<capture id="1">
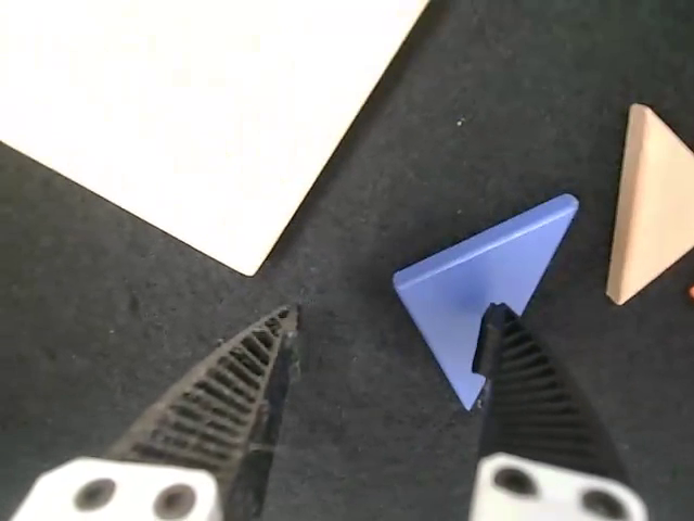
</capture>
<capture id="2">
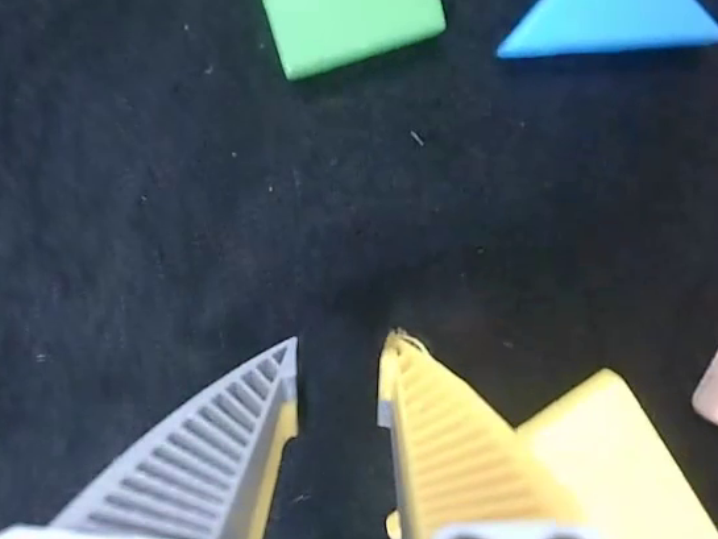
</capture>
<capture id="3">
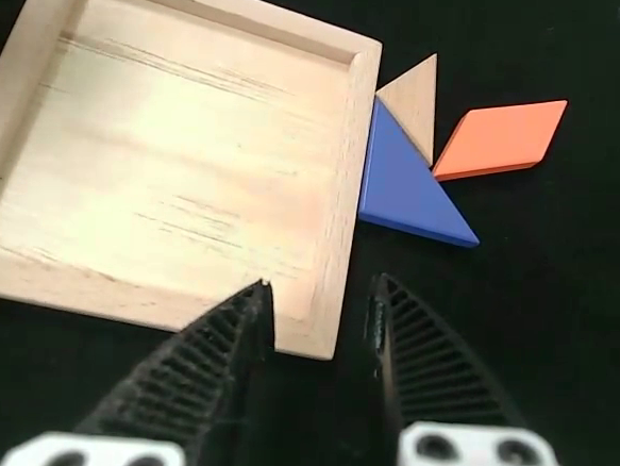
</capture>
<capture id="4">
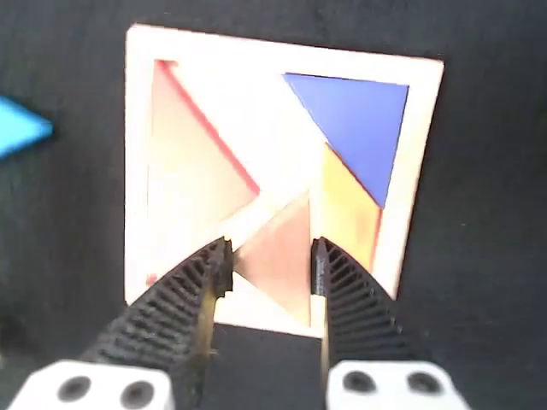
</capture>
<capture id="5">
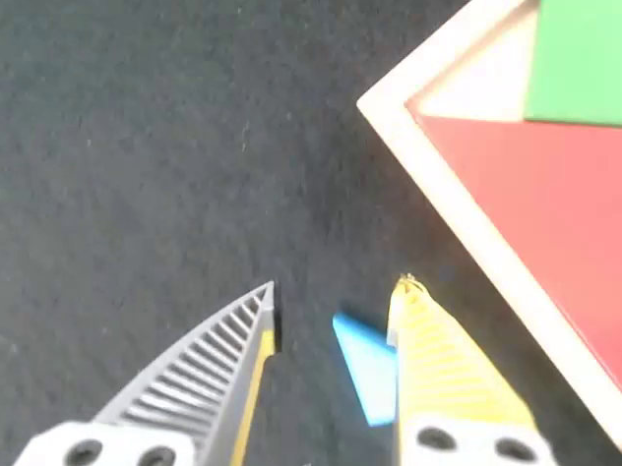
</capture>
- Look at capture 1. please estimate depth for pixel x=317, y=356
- ~14.1 centimetres.
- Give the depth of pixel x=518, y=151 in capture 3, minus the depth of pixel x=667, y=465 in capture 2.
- 3.2 centimetres.
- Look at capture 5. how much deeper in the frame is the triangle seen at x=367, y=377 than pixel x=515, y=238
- ~2.3 centimetres.
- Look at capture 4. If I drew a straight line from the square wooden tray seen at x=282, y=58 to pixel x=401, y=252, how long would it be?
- ~9.2 centimetres.
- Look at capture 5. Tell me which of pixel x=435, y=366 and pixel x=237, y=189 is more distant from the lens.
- Pixel x=237, y=189.
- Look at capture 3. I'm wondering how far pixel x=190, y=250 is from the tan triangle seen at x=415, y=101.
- ~10.2 centimetres.
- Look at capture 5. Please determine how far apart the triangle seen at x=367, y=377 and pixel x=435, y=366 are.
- ~6.8 centimetres.
